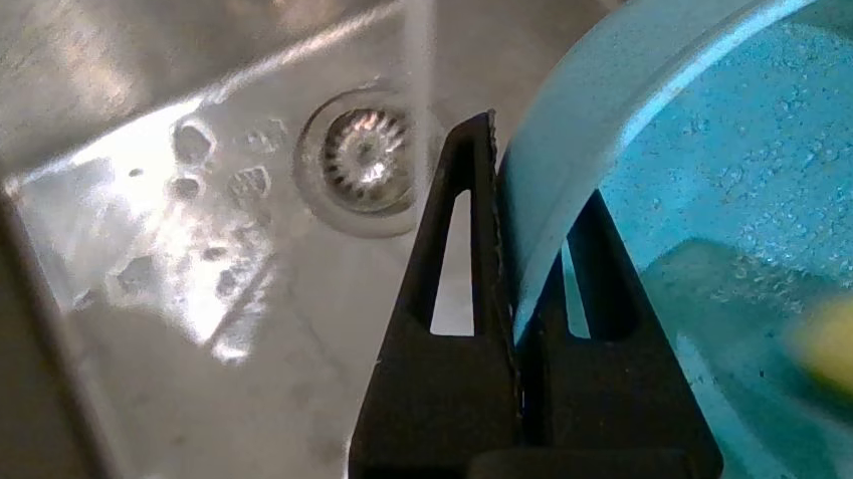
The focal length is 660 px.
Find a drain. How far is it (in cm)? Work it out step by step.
Pixel: (354, 161)
Edges: (295, 162), (413, 162)
Apparent size = 413 − 295 = 118 px
True size ≈ 8.3 cm
Depth = focal length × true size / apparent size = 660 × 8.3 / 118 = 46.4 cm
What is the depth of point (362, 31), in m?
0.504
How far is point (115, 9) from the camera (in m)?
0.366
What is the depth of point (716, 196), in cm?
14.7
